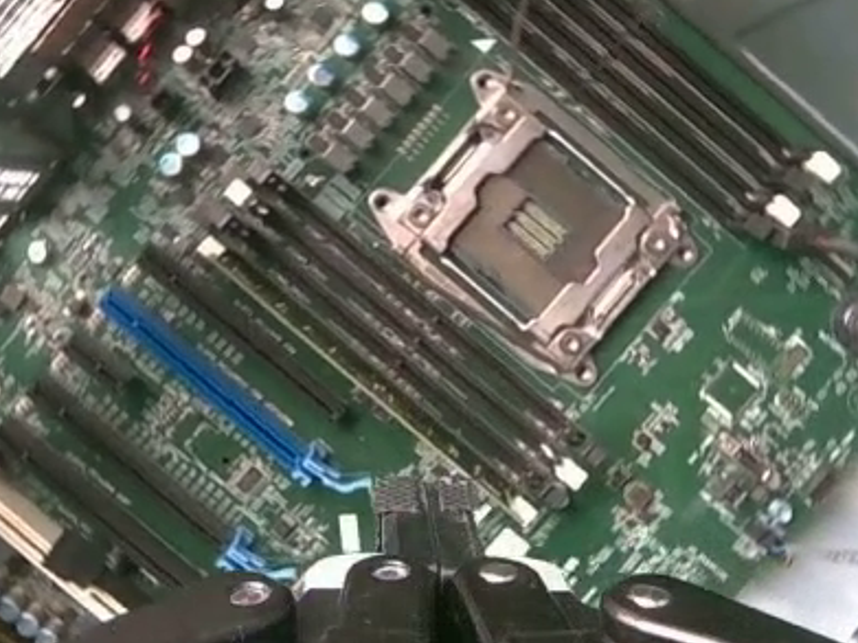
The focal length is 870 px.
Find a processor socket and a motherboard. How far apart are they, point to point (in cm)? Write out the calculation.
Processor socket: pixel (529, 222), depth ≈ 30.7 cm
Motherboard: pixel (418, 200), depth ≈ 30.2 cm
Offset across the image ≈ 4.1 cm
Depth offset = 30.7 - 30.2 = 0.5 cm
Distance = √(offset across the image² + depth offset²) = √(4.1² + 0.5²) = 4.1 cm
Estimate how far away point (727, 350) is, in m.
0.310
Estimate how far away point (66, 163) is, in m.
0.309
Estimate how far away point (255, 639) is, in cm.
9.2
